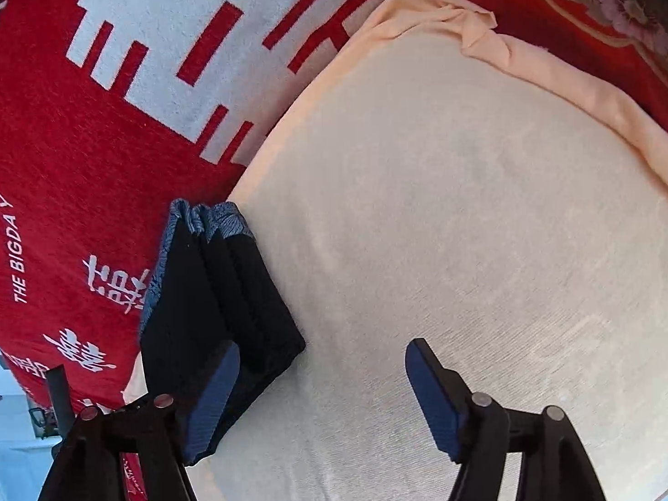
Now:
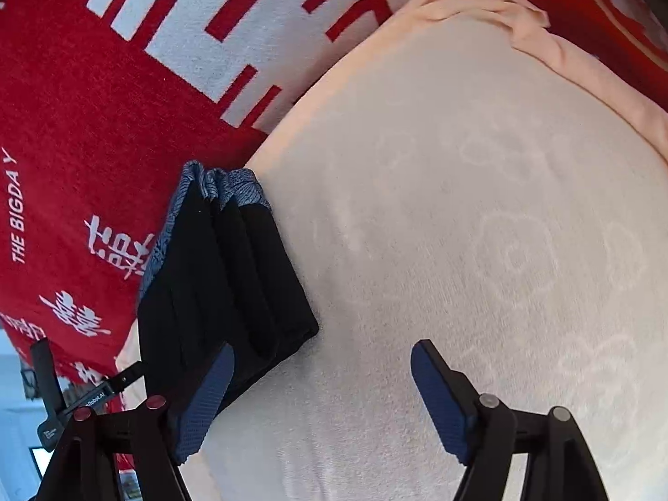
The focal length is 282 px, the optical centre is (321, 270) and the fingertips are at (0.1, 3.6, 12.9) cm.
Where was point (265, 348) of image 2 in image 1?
[259, 365]
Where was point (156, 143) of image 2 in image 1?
[143, 185]
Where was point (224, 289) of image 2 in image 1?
[216, 315]
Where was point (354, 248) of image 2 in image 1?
[331, 266]
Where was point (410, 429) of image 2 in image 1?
[397, 429]
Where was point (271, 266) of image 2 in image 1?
[257, 290]
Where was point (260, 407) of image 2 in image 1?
[261, 423]
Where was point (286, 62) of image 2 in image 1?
[255, 98]
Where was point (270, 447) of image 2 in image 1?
[274, 460]
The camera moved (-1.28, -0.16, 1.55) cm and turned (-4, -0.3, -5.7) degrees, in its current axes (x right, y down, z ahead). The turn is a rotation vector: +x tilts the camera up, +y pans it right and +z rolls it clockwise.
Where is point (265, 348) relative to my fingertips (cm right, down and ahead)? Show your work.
Match in image 1: (259, 365)
Lens distortion: too large to triangulate
Depth ~ 15.6 cm
Right of the camera ~ -3.2 cm
Down from the camera ~ 4.5 cm
Offset = (right, down, depth) - fingertips = (-3.2, 4.5, 15.6) - (0.1, 3.6, 12.9) = (-3.3, 0.9, 2.7) cm
If I closed now, would that point be between the fingertips? no
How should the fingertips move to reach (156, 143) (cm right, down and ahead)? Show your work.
Match in image 1: (143, 185)
Lens distortion: too large to triangulate
Depth ~ 20.8 cm
Right of the camera ~ -15.2 cm
Down from the camera ~ -11.7 cm
Offset = (right, down, depth) - fingertips = (-15.2, -11.7, 20.8) - (0.1, 3.6, 12.9) = (-15.3, -15.3, 7.9) cm
If I closed now, would that point be between the fingertips? no
